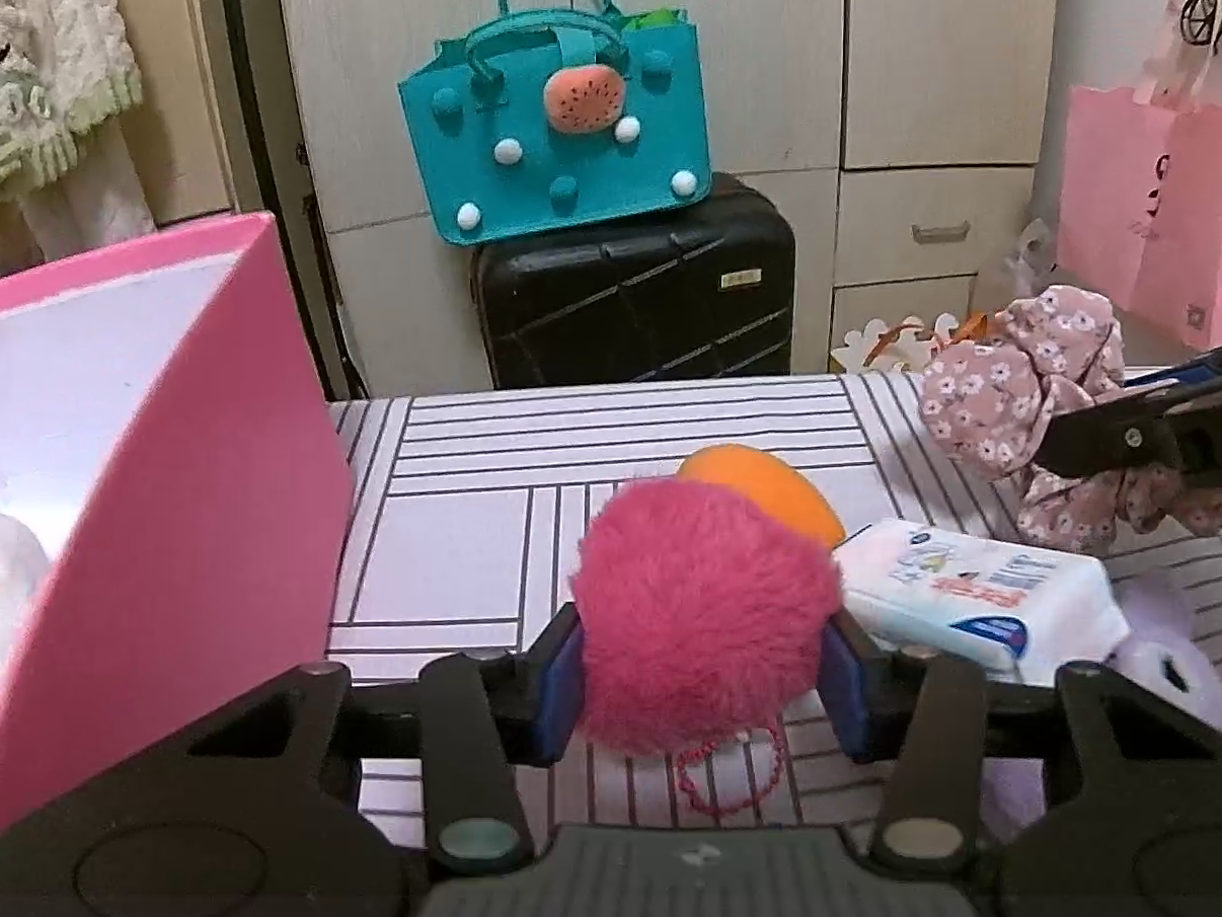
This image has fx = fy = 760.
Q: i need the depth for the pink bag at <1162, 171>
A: 68.7 cm, roughly.
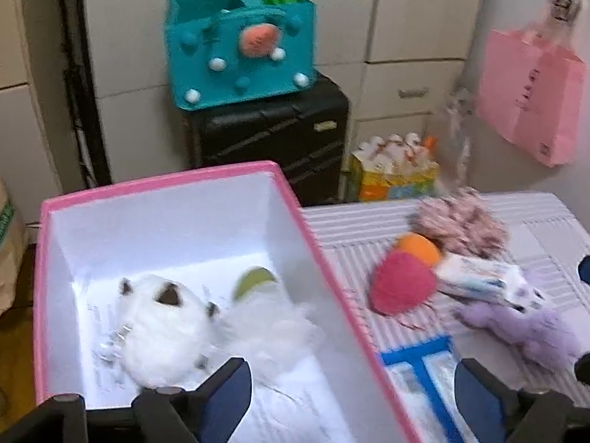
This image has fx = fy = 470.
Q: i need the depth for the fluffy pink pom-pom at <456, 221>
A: 48.1 cm, roughly.
